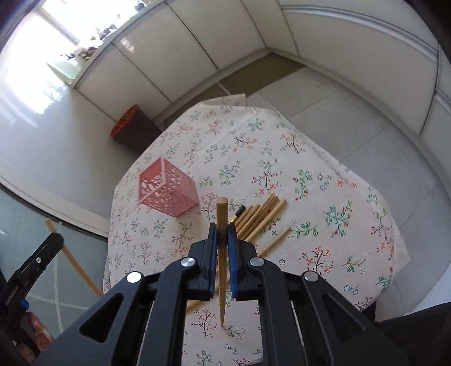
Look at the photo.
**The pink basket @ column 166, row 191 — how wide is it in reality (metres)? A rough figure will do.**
0.13 m

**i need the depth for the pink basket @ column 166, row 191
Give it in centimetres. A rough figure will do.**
29 cm

